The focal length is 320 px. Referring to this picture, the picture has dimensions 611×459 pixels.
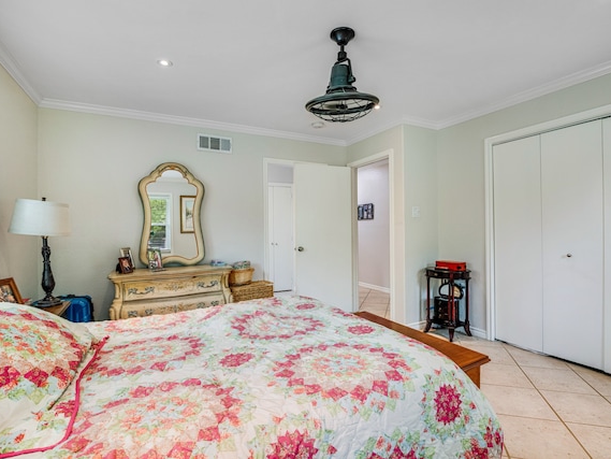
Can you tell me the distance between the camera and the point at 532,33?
2.00 metres

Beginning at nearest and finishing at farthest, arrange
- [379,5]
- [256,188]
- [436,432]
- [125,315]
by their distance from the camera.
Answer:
[436,432], [379,5], [125,315], [256,188]

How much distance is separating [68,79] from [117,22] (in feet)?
3.55

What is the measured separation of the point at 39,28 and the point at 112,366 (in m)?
2.07

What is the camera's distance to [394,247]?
366 centimetres

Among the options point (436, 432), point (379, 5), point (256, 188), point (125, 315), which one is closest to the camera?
point (436, 432)

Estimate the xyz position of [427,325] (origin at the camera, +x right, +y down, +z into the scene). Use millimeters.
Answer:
(1356, 1058, 3521)

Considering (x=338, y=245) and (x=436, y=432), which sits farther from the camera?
(x=338, y=245)

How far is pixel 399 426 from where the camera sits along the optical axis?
1085 mm

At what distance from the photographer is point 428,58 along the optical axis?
2304mm

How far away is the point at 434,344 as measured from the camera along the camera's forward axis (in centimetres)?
181

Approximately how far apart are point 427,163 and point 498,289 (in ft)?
5.13

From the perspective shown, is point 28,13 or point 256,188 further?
point 256,188

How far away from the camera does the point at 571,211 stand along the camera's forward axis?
2.66m

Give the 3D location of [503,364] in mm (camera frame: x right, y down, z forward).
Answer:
(1704, 1167, 2721)

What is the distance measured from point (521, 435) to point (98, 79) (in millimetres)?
3865

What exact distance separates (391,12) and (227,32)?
100 cm

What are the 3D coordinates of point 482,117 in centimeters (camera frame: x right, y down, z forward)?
(185, -116, 330)

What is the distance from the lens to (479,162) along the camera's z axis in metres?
3.34

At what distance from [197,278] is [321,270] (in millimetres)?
1545

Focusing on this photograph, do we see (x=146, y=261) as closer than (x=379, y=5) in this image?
No

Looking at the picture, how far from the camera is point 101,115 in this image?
3.26m

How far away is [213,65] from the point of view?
95.5 inches
